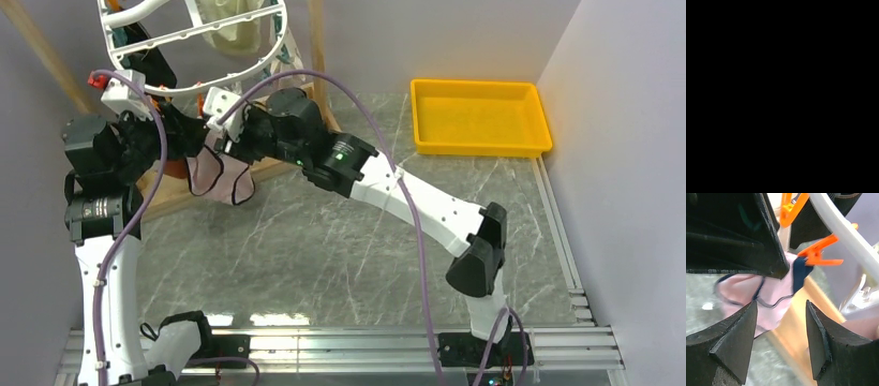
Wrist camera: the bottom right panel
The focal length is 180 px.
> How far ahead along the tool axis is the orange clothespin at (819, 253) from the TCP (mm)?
64 mm
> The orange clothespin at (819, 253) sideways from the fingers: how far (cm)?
right: 4.0 cm
